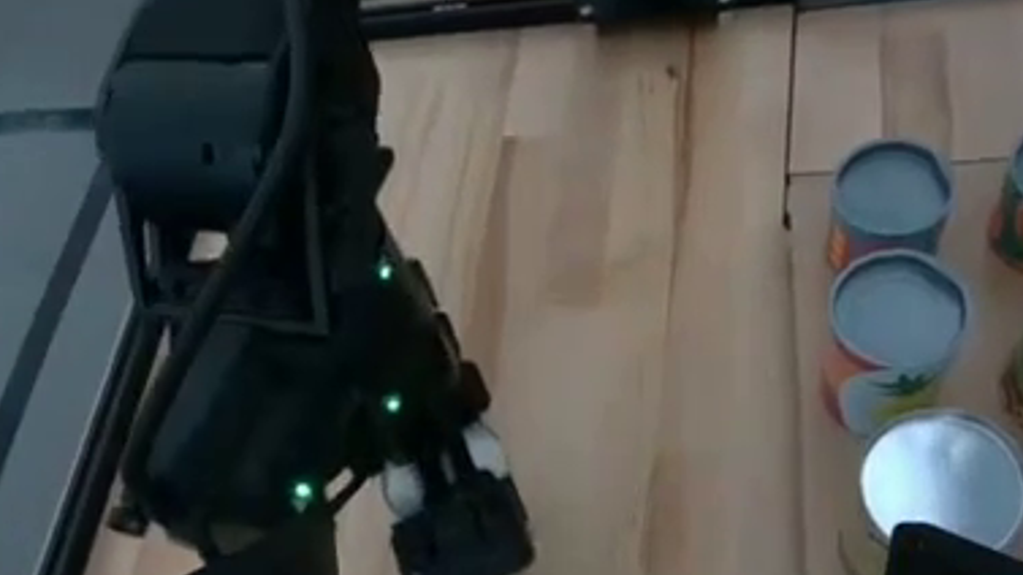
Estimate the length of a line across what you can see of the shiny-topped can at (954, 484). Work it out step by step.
Real size ≈ 9.5 cm
Edges: (838, 531), (1022, 457)
Apparent size = sqrt((1022 - 838)^2 + (531 - 457)^2) = 198 px
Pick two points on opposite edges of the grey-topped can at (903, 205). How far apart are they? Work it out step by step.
Real size ≈ 6.1 cm
Edges: (831, 202), (947, 208)
Apparent size = sqrt((947 - 831)^2 + (208 - 202)^2) = 116 px
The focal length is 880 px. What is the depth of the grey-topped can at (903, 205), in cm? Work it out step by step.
Depth = focal length * real size / apparent size = 880 * 6.1 / 116 = 46.3 cm
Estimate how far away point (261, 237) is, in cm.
26.1
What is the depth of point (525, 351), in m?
0.604
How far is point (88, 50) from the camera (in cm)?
232.2
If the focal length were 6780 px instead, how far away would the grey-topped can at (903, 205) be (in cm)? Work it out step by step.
Depth = focal length * real size / apparent size = 6780 * 6.1 / 116 = 356.5 cm
